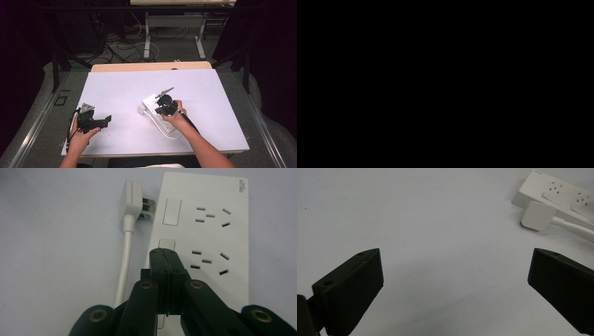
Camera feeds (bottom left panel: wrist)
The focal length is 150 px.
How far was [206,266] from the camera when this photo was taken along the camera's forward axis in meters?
0.125

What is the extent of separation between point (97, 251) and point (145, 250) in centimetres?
5.2

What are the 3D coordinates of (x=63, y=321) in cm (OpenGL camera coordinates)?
(-8.3, -6.8, -14.7)

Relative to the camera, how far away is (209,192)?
0.146 meters

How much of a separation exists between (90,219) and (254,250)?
18.0cm

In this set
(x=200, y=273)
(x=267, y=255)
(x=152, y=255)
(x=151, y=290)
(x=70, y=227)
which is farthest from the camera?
(x=70, y=227)

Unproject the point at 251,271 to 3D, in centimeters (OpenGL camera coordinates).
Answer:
(9.9, -1.8, -14.4)

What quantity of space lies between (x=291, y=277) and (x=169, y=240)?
11.8 cm

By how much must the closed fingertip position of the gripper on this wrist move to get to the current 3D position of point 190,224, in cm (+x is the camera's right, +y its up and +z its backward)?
(3.0, 3.4, -2.5)

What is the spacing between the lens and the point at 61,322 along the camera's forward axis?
0.483ft

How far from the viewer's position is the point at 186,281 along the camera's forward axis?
2.93 inches

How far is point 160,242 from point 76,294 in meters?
0.100

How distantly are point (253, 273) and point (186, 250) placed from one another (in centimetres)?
7.2

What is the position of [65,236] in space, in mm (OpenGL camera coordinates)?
(-96, 19, -176)

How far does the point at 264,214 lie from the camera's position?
15.9cm

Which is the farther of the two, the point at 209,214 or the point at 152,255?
the point at 209,214

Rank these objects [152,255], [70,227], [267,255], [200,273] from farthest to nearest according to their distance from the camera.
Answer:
[70,227]
[267,255]
[200,273]
[152,255]

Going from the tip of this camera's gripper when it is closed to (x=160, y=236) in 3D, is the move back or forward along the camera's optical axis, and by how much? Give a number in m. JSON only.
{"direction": "forward", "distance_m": 0.025}

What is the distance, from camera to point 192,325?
6.5 centimetres

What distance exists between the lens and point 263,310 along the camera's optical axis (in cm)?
5.9

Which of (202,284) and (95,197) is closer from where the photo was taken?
(202,284)

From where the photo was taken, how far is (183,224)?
0.454 feet

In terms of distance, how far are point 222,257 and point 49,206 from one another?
208 mm

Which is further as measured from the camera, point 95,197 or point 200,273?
point 95,197

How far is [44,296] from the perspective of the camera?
0.157 metres

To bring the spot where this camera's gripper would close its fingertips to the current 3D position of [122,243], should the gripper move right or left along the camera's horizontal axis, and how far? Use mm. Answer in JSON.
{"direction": "left", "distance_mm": 36}

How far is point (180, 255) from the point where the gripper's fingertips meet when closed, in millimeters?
26
